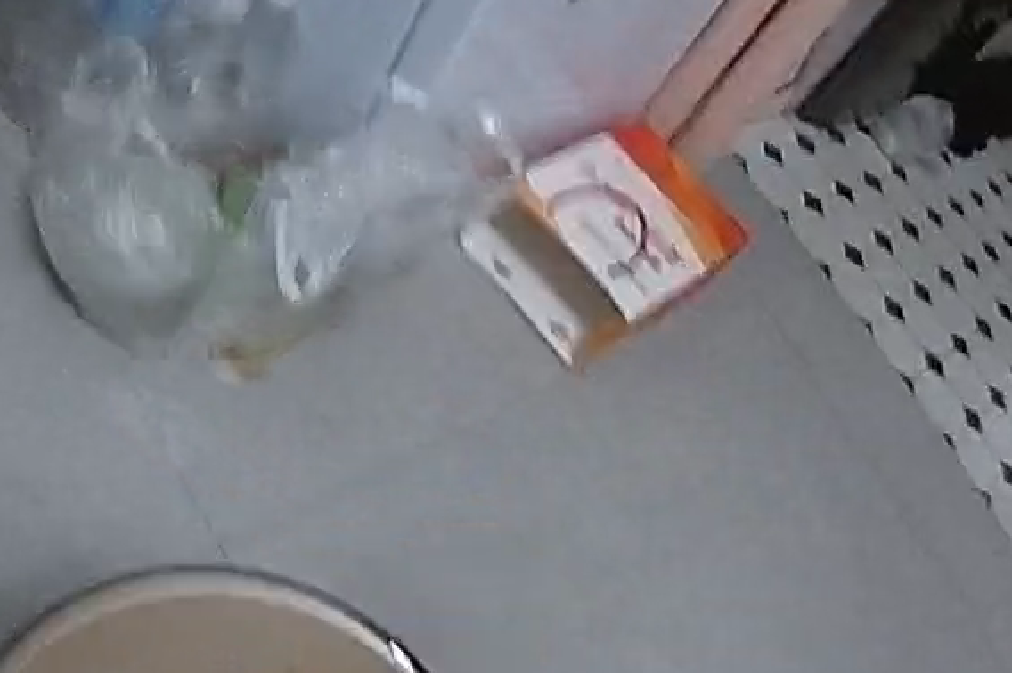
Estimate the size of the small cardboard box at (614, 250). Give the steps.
Actual size ≈ 20.7 cm
Endpoints: (536, 164), (665, 307)
Size in the image = √((665 - 536)² + (307 - 164)²) = 193 px
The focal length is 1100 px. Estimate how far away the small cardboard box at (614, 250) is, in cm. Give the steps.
Distance = focal length × actual size / size in the image = 1100 × 20.7 / 193 = 118.0 cm
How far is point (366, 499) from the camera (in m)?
1.013
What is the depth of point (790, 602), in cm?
115.6
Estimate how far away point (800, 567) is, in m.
1.186
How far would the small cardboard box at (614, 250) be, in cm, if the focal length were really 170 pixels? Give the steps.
Distance = focal length × actual size / size in the image = 170 × 20.7 / 193 = 18.2 cm
